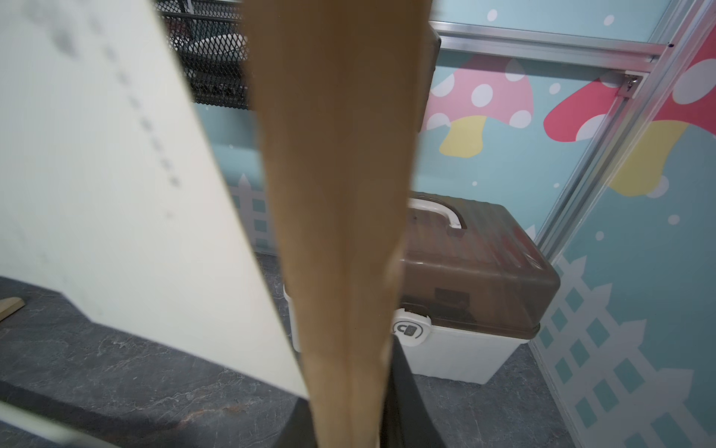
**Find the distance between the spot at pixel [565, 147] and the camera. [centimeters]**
42.3cm.

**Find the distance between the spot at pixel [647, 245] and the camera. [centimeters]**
33.5cm.

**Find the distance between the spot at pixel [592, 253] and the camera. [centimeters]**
41.5cm.

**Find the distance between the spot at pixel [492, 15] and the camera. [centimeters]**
35.8cm.

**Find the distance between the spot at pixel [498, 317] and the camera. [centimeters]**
30.8cm.

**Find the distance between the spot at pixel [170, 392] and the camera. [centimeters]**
34.2cm.

